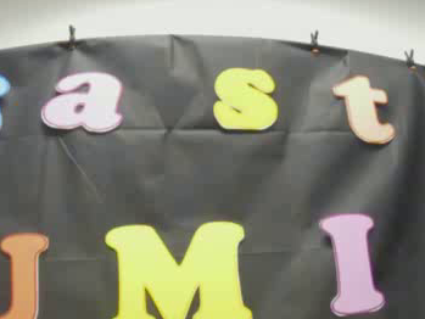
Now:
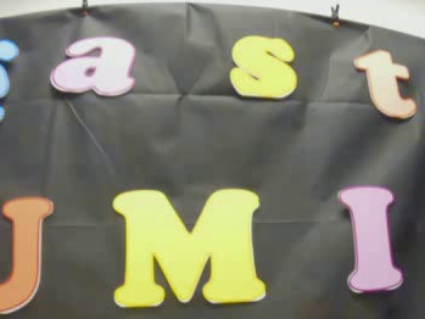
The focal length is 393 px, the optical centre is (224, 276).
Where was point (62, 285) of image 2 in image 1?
[59, 316]
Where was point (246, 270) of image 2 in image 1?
[233, 299]
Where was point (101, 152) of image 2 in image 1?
[92, 189]
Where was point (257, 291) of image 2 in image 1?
[244, 318]
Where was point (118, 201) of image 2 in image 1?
[110, 236]
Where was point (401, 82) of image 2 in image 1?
[379, 107]
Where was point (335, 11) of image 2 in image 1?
[314, 38]
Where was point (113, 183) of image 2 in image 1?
[105, 218]
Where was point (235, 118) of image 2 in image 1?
[219, 151]
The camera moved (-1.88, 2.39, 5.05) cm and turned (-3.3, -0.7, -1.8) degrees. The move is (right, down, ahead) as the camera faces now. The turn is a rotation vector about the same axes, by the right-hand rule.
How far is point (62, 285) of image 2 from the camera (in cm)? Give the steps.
In image 1: (59, 316)
Lens distortion: too large to triangulate
Depth ~ 86.7 cm
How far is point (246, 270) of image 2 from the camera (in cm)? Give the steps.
In image 1: (233, 299)
Lens distortion: small
Without the rotation = (233, 299) rotated by (3.3, 0.7, 1.8) degrees = (237, 277)
Parallax in x = 237 - 246 = -9 px, too small to triangulate
Depth ~ 91.0 cm
